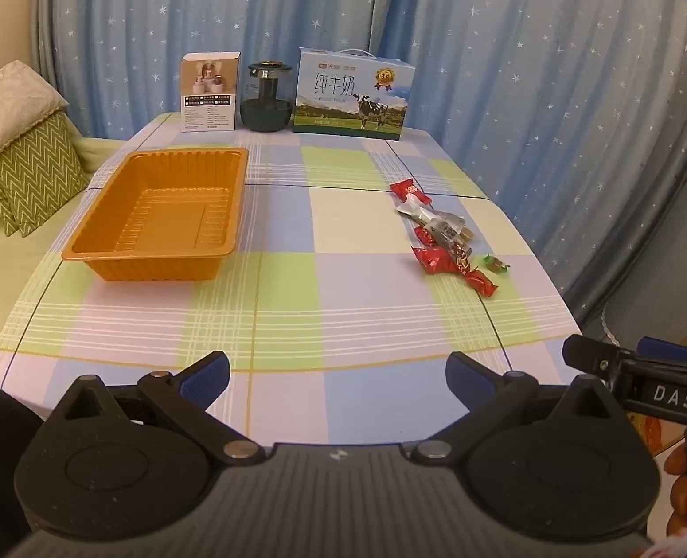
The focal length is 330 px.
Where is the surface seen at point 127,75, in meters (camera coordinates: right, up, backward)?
(-0.854, 0.804, -0.916)

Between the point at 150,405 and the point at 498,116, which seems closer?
the point at 150,405

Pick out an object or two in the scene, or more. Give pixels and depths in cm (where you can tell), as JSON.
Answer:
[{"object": "white product box", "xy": [209, 93], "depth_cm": 62.8}, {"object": "empty orange plastic tray", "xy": [156, 215], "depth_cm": 44.5}, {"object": "small green candy", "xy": [495, 263], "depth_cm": 47.0}, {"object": "blue milk carton box", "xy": [353, 95], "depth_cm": 70.0}, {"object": "green cushion", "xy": [32, 175]}, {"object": "dark glass jar", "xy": [266, 98]}]

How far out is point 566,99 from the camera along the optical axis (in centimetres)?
79.5

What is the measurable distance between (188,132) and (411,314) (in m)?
0.66

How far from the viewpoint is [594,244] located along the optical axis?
993 millimetres

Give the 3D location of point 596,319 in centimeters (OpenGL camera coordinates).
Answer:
(107.3, -17.7, -109.4)

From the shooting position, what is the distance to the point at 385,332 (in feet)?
1.20

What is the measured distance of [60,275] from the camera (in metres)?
0.33

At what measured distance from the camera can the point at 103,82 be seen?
2.946 ft

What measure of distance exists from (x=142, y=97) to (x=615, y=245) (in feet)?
6.61

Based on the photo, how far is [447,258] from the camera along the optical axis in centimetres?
44.1

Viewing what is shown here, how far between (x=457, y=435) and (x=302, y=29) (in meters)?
1.12

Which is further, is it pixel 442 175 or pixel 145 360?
pixel 442 175

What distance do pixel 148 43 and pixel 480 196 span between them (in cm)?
118.9

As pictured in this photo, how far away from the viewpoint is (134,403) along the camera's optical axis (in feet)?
0.25

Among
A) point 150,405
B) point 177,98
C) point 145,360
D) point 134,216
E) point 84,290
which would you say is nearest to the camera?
point 150,405

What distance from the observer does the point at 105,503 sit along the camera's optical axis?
0.04 metres
